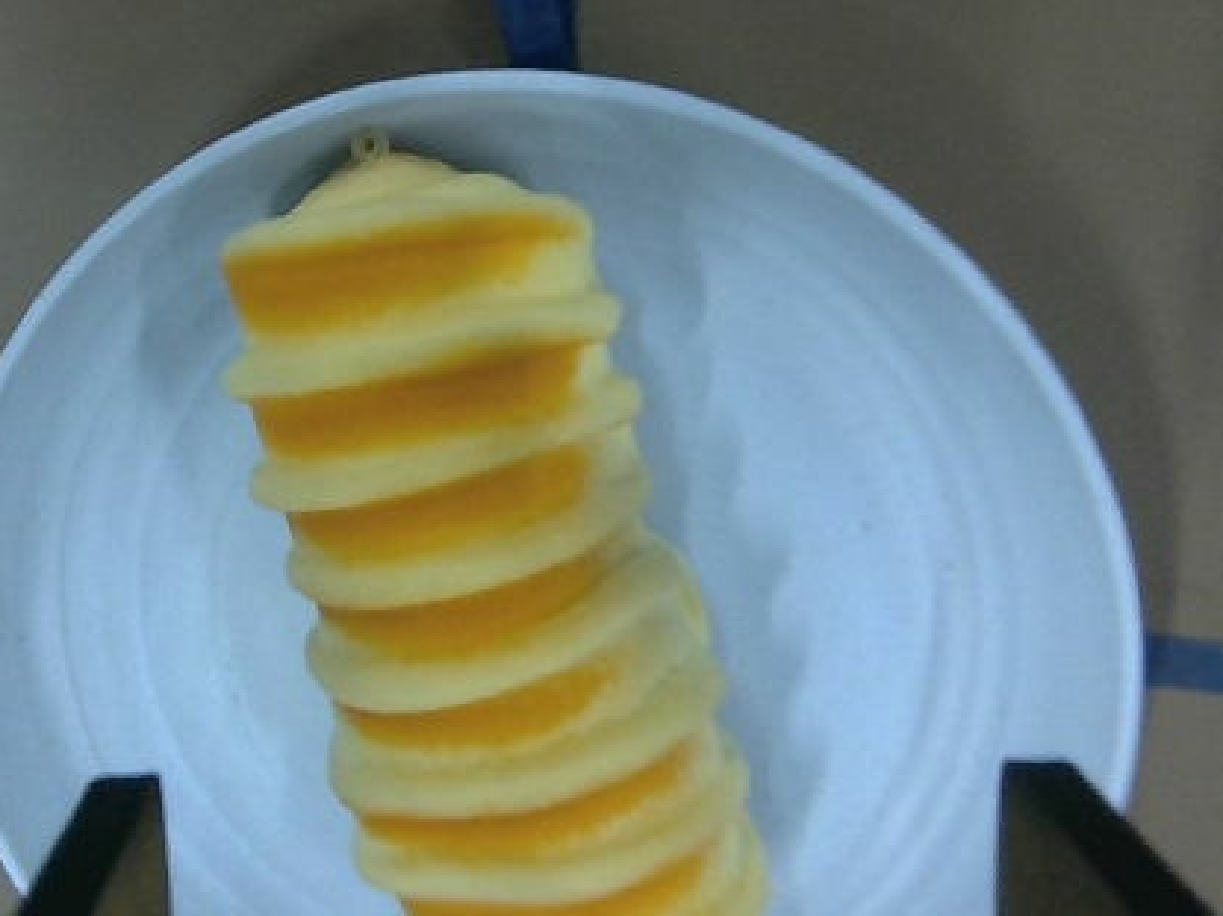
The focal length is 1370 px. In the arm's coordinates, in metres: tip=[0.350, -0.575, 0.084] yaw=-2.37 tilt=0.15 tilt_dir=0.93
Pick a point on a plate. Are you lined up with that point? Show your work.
Plate: at (882, 478)
Going straight down, the gripper lands at: (597, 644)
Offset right in the image ≈ 0.046 m
Offset up in the image ≈ 0.016 m
Image right, in the arm's axes = (cos(yaw), sin(yaw)) = (cos(-2.37), sin(-2.37)) = (-0.717, -0.697)
Image up, in the arm's axes = (-sin(yaw), cos(yaw)) = (0.697, -0.717)
Move = offset right × image right + offset up × image up = 0.046 × (-0.717, -0.697) + 0.016 × (0.697, -0.717) = (-0.022, -0.044) m
Target = tip + move = (0.350, -0.575) + (-0.022, -0.044) = (0.328, -0.619) m
Distance to move = √((-0.022)² + (-0.044)²) = 0.049 m
Lined up (within 0.02 m)? 0.049 ≥ 0.02, so no
